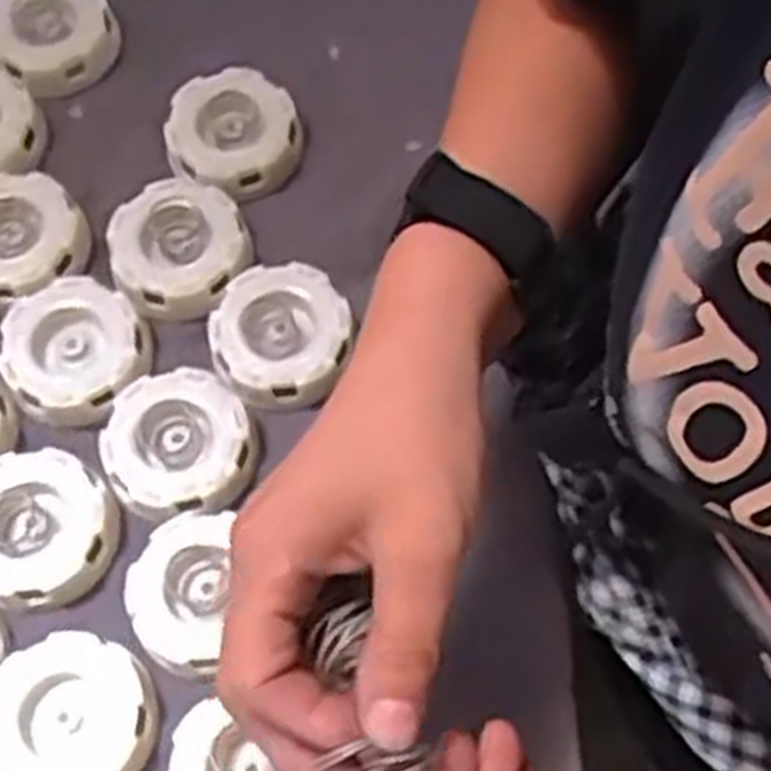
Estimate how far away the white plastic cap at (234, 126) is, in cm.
57.2
